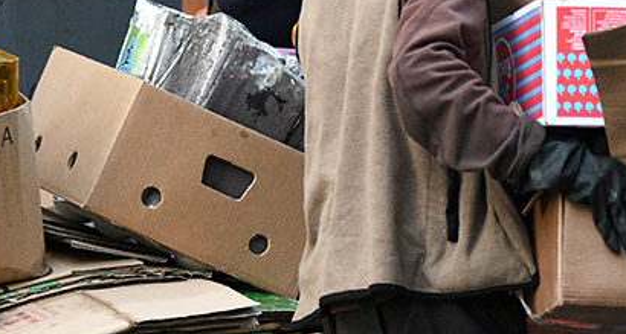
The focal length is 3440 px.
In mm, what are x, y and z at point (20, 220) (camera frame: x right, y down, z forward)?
(-610, 111, 7174)

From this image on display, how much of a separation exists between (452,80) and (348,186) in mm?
549

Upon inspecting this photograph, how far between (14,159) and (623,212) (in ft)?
6.17

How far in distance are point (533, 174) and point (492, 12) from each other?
2.60 ft

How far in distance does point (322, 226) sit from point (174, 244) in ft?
4.75

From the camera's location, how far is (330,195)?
6.12m

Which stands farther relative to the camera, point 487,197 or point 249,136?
point 249,136

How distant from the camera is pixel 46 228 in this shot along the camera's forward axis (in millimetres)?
7780

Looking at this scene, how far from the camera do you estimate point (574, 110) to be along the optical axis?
5809mm

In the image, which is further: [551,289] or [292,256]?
[292,256]

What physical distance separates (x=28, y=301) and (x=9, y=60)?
50cm

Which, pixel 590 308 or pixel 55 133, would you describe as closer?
pixel 590 308

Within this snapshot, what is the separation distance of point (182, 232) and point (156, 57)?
517 millimetres

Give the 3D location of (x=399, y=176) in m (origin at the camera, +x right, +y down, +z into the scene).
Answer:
(0.15, 0.02, 5.95)

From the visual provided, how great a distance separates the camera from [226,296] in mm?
7241

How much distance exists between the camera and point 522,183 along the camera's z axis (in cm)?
564

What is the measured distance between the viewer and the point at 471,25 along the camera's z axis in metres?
5.72

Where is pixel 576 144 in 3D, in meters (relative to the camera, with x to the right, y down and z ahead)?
(0.44, -0.04, 5.71)

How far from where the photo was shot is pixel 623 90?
18.3 ft

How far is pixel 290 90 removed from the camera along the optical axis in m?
7.96

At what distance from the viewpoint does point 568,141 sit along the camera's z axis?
5821 millimetres
